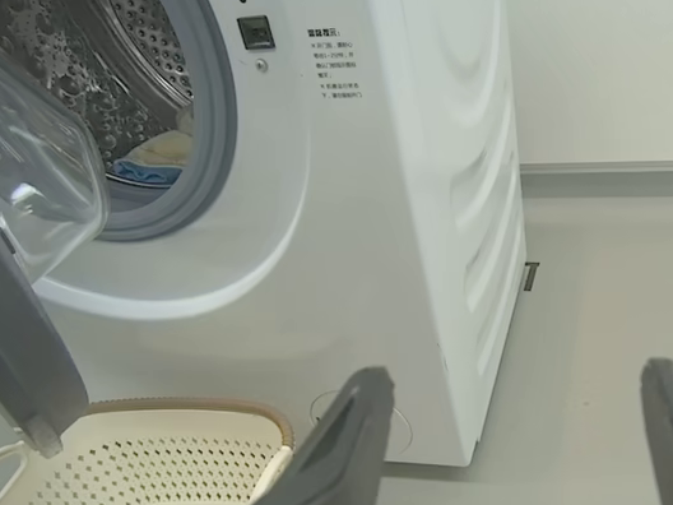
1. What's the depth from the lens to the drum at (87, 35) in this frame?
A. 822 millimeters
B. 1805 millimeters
A.
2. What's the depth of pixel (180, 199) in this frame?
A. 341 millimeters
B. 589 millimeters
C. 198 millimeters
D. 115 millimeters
B.
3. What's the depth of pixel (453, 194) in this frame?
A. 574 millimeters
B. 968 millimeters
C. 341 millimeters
A.
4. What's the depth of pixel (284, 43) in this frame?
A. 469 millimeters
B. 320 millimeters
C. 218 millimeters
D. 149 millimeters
A.
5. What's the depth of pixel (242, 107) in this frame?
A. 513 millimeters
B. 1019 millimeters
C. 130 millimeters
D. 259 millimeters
A.
